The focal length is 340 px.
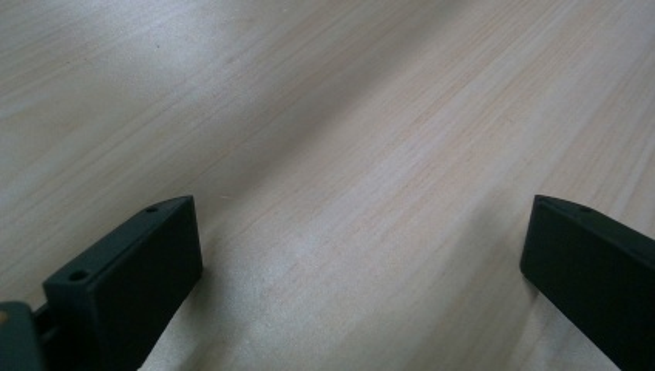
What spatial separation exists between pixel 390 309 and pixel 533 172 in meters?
0.088

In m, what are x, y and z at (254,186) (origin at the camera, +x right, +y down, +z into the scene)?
(-0.031, 0.000, 0.142)

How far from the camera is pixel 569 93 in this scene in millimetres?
166

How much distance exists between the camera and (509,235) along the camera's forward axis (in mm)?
128

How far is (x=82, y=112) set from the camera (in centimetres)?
16.2

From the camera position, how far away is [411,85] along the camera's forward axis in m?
0.167

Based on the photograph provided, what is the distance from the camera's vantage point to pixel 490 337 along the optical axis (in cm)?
11.2

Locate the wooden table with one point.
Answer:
(348, 155)

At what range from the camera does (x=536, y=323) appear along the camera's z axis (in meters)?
0.112

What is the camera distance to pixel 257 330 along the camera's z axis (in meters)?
0.112

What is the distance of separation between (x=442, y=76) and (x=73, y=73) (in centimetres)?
19.1

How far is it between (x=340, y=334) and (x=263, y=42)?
6.08 inches

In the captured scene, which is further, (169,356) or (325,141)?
(325,141)

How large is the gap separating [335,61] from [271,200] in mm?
87

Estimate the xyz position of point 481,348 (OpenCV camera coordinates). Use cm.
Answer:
(5.1, 5.4, 11.0)

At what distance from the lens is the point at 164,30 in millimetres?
191

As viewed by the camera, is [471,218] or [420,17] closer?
[471,218]
